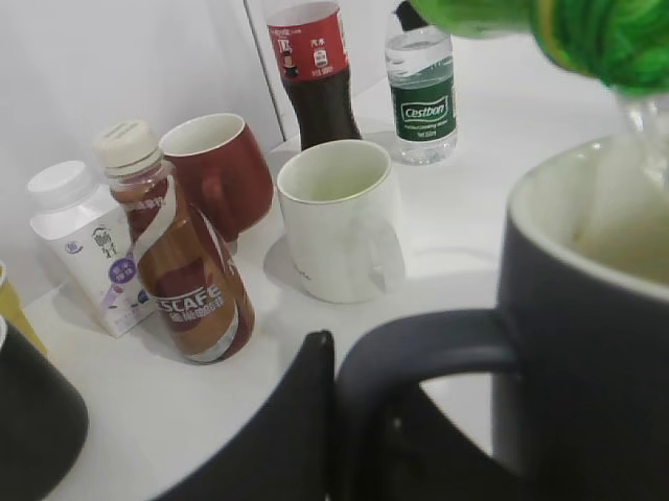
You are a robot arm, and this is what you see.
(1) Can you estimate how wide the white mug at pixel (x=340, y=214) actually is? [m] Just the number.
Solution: 0.078
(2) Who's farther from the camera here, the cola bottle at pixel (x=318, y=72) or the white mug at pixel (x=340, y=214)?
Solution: cola bottle
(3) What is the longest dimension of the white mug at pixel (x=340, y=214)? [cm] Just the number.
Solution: 11.8
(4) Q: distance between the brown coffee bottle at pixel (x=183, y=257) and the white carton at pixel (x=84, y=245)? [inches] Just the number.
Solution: 3.6
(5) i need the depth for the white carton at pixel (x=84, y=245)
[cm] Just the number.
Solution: 34.6
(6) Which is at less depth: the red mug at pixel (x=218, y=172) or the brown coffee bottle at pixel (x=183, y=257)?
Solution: brown coffee bottle
